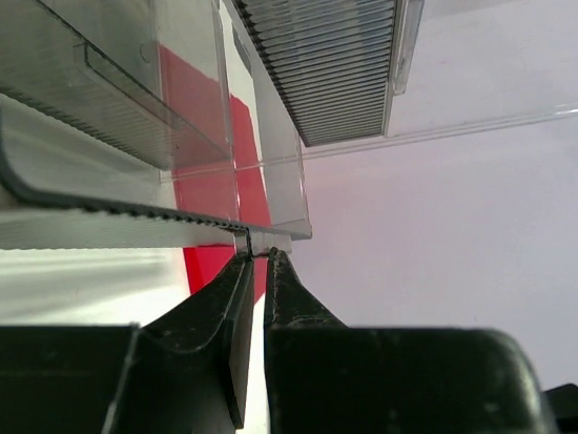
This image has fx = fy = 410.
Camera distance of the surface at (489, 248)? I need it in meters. ~0.638 meters.
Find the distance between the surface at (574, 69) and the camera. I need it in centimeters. ~64.7 centimeters.
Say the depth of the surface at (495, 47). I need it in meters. ~0.670 meters.
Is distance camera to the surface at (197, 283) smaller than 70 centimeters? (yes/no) Yes.
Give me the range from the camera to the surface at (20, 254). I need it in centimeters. ~16.4 centimeters.
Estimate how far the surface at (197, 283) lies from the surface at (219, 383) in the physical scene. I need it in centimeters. ~26.4 centimeters.
